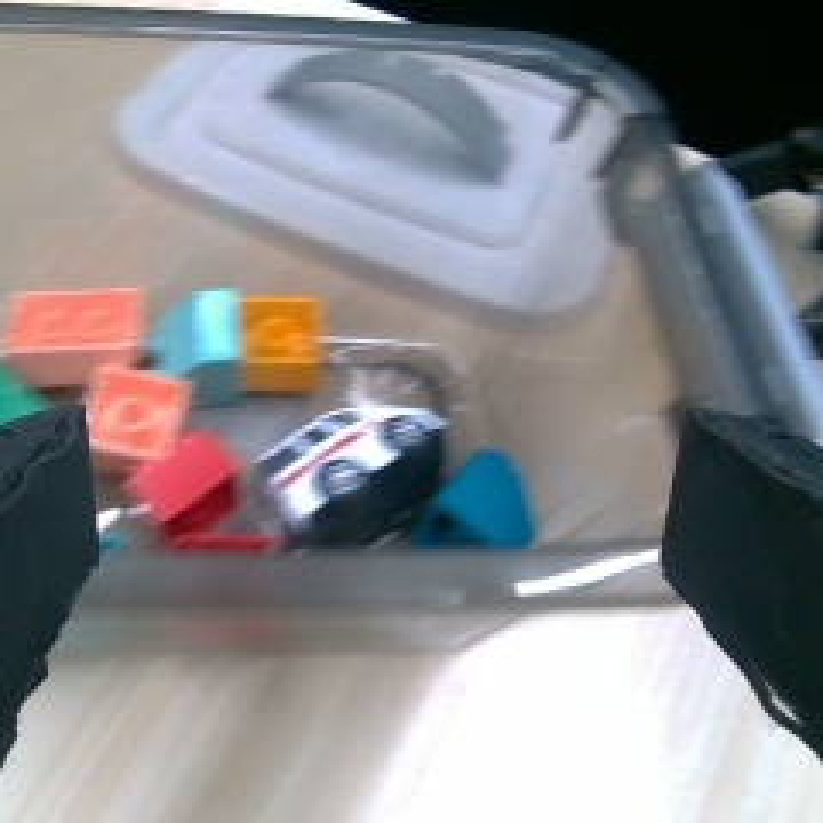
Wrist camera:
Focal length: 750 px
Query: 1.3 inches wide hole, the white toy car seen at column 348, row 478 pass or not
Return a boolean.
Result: false
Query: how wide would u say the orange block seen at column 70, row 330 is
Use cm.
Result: 3.6 centimeters
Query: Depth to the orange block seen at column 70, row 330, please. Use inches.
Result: 10.7 inches from the camera.
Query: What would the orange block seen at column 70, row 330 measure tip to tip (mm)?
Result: Approximately 51 millimeters.
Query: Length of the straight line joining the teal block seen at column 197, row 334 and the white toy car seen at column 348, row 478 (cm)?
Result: ~7.9 centimeters
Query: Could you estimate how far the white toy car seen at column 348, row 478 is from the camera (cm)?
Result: Its depth is about 22.9 centimeters.
